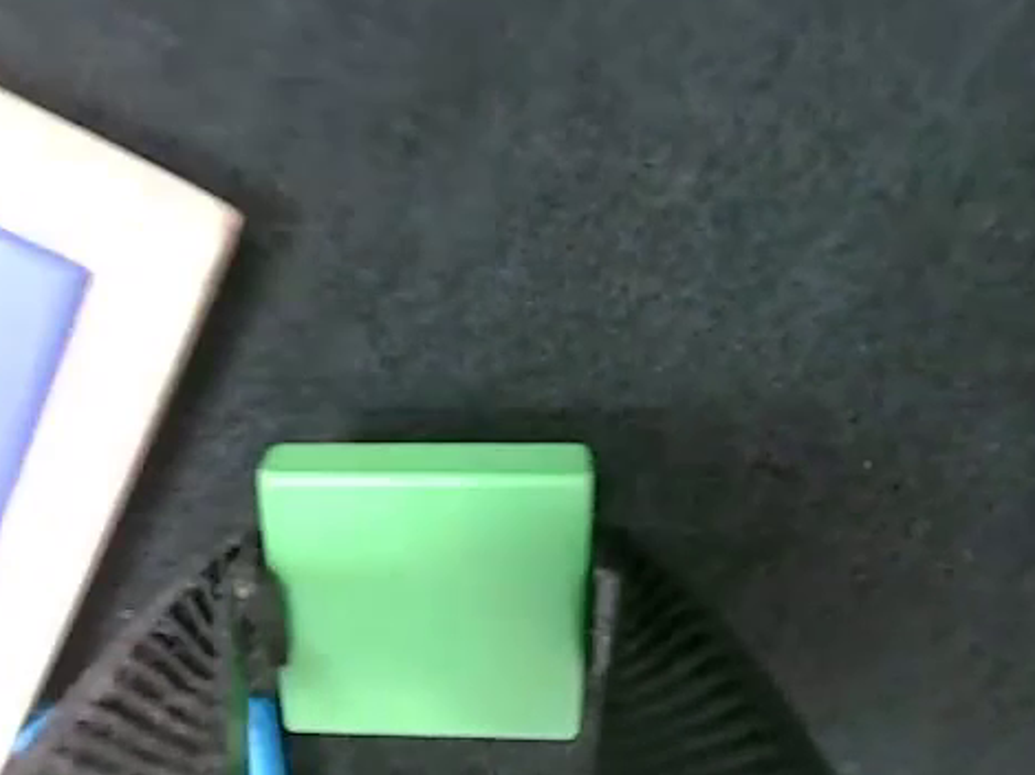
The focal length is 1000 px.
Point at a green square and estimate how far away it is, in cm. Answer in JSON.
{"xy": [428, 562], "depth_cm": 11.6}
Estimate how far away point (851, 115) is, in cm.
10.9
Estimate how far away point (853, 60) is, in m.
0.106
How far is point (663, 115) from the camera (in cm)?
10.9
